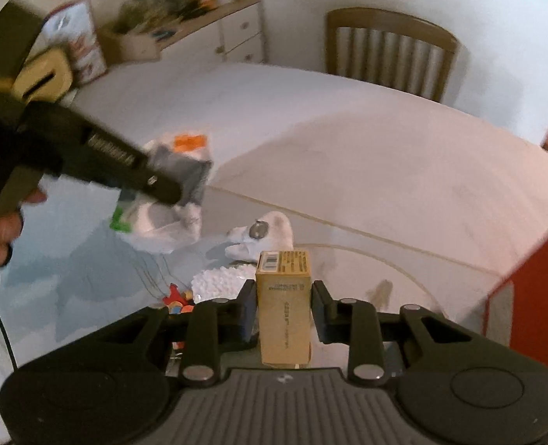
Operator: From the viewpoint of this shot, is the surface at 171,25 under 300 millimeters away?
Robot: No
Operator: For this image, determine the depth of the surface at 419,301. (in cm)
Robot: 21.5 centimeters
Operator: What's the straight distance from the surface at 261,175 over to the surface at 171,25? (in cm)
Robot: 74.1 centimeters
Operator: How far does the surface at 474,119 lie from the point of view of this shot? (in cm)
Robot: 36.6 centimeters
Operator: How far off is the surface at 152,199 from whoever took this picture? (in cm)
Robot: 16.1 centimeters
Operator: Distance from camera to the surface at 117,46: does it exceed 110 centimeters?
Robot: No
